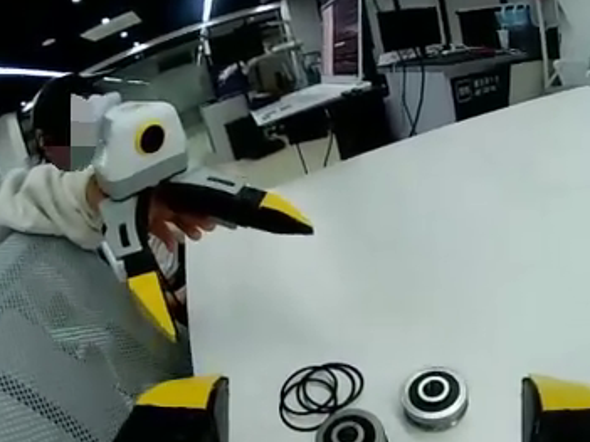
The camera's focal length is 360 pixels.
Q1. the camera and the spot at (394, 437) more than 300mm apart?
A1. No.

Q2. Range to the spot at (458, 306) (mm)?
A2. 262

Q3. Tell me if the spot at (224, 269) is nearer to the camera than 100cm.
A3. Yes.

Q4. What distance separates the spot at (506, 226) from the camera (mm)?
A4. 333

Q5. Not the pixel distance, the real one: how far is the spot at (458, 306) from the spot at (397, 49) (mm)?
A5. 2717

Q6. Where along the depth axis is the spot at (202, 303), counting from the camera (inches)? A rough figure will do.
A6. 15

